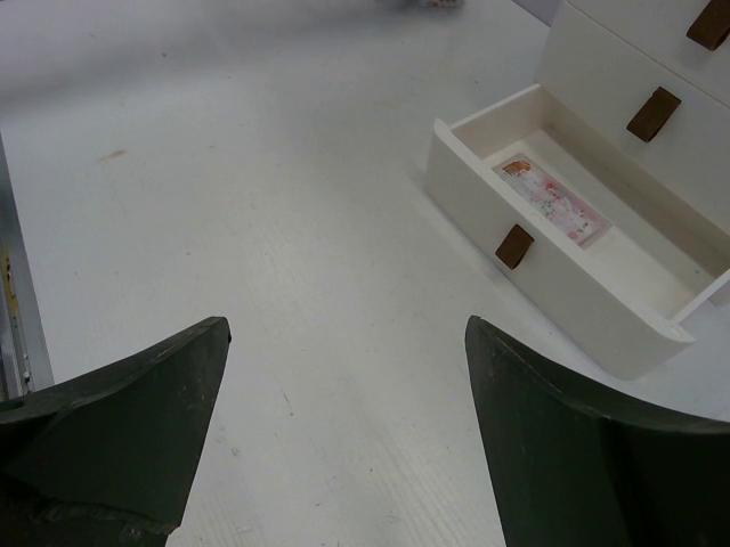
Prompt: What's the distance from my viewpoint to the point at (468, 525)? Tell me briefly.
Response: About 30.1 cm from the camera.

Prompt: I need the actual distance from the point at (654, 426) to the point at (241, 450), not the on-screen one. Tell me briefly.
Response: Best guess: 31.3 cm.

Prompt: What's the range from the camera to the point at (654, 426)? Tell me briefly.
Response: Its depth is about 6.2 cm.

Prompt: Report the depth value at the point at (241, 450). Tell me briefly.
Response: Looks like 32.6 cm.

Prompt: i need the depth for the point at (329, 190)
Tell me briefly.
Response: I'd say 46.0 cm.

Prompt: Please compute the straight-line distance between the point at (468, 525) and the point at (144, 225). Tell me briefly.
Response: About 38.7 cm apart.

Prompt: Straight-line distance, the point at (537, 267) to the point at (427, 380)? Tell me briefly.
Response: Best guess: 12.9 cm.

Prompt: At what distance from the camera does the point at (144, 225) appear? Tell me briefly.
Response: The depth is 43.6 cm.

